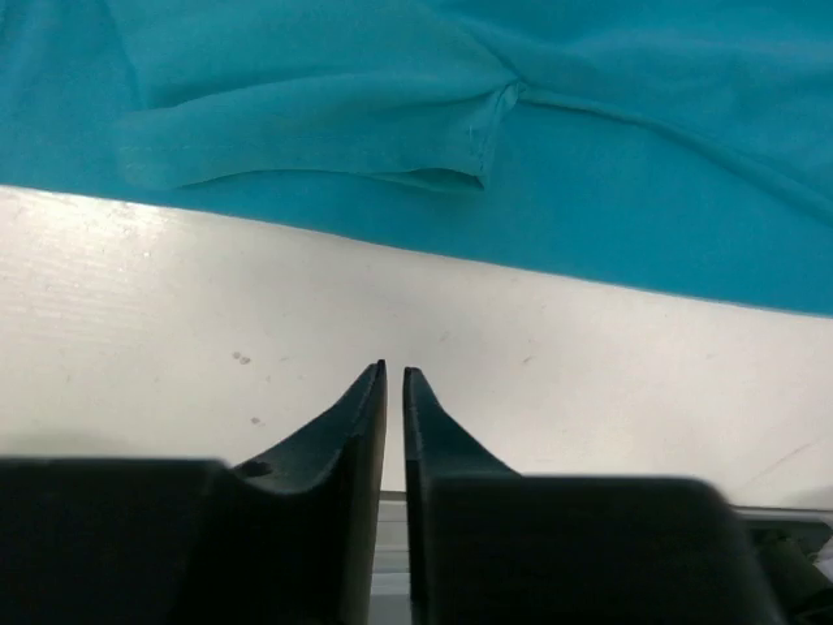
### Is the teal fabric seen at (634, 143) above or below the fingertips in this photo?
above

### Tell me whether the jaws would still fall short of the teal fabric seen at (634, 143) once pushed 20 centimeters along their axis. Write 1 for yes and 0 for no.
0

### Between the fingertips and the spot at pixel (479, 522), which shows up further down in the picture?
the spot at pixel (479, 522)

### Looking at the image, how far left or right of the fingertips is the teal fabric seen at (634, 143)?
116 millimeters to the right

